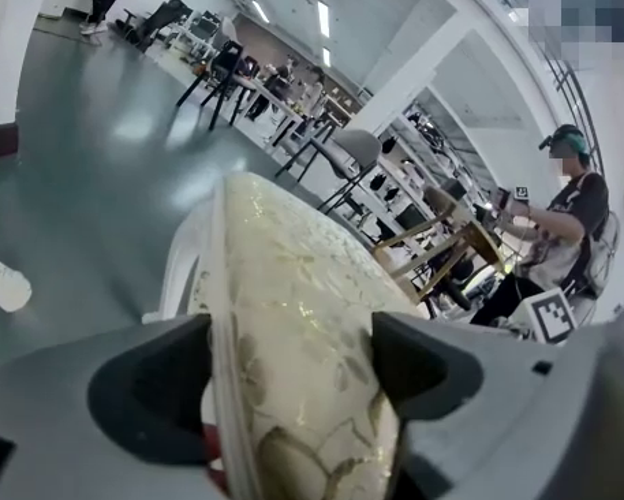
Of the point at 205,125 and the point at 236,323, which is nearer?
the point at 236,323

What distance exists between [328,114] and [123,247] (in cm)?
458.6

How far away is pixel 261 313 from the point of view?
80 mm

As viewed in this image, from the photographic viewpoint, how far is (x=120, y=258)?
16.71 inches

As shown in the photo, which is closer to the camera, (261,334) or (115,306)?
(261,334)

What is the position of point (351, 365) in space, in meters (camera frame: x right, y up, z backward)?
(0.017, -0.049, -0.084)

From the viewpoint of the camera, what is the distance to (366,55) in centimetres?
289.0

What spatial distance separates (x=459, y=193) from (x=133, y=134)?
5.108 ft

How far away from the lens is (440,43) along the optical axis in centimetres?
108.6

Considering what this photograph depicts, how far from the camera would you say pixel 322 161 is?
1.776 meters

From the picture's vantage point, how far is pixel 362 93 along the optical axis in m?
3.772

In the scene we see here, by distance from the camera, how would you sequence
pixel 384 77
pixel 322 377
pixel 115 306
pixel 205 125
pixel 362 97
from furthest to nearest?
pixel 362 97, pixel 384 77, pixel 205 125, pixel 115 306, pixel 322 377

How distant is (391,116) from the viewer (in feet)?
5.014

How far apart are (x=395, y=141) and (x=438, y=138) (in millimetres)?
589

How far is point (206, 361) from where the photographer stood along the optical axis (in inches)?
3.03

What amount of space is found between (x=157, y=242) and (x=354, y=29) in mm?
4337

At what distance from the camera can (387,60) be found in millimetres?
2601

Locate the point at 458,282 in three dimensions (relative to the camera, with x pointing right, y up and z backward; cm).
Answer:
(149.8, -37.3, -193.5)

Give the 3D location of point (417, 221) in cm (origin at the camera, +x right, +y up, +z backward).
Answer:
(137.4, 33.1, -254.1)

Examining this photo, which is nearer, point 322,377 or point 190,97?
point 322,377

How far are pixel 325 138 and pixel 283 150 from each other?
85.2 cm

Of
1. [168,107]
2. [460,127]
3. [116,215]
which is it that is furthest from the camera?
[460,127]

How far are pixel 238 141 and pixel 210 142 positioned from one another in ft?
1.270
